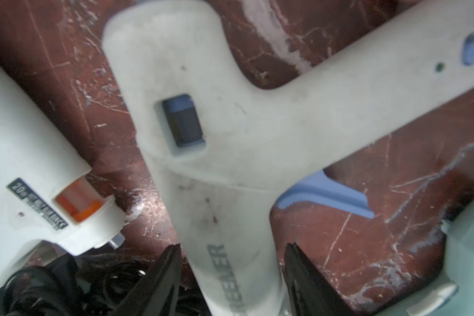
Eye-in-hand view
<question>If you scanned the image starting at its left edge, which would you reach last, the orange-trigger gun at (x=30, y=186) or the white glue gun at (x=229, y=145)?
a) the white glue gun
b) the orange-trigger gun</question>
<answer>a</answer>
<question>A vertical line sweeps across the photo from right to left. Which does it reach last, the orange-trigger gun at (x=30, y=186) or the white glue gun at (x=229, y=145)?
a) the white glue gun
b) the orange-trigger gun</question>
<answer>b</answer>
